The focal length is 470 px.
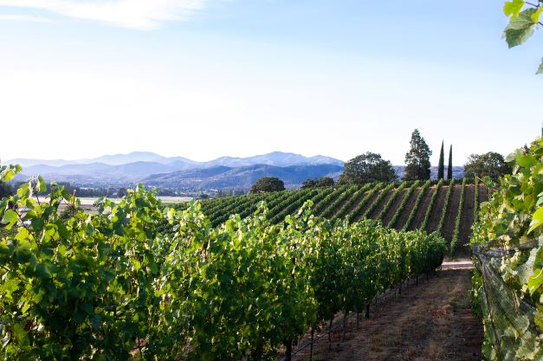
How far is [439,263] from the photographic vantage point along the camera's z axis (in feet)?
98.9

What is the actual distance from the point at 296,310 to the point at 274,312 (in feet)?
2.03

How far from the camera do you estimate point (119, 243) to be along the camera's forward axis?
4.55 meters

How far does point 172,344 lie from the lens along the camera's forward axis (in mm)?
4895

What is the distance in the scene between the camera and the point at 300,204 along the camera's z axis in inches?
1911

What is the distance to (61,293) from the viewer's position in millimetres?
3447

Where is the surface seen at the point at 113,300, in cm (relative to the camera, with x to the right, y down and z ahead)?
(-150, 114, 447)

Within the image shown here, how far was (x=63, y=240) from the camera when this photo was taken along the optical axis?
3596mm

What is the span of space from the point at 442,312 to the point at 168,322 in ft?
40.5

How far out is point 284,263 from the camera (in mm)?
7891

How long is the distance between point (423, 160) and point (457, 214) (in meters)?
27.2

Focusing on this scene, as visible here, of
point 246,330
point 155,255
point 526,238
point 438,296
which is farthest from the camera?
point 438,296

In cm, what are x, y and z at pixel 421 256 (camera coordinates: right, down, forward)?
(742, 377, 2333)

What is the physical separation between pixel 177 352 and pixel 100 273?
1.99m

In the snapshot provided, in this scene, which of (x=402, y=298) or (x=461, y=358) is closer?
(x=461, y=358)

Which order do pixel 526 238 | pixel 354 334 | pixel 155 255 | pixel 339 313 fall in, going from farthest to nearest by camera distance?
pixel 339 313
pixel 354 334
pixel 155 255
pixel 526 238

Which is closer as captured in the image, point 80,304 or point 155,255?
point 80,304

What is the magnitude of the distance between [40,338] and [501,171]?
6440 centimetres

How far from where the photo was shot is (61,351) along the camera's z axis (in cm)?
361

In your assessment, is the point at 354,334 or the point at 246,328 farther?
the point at 354,334

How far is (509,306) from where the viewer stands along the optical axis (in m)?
3.17

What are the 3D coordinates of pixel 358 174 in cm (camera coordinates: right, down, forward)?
(1371, -96, 7462)

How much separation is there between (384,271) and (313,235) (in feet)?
19.8
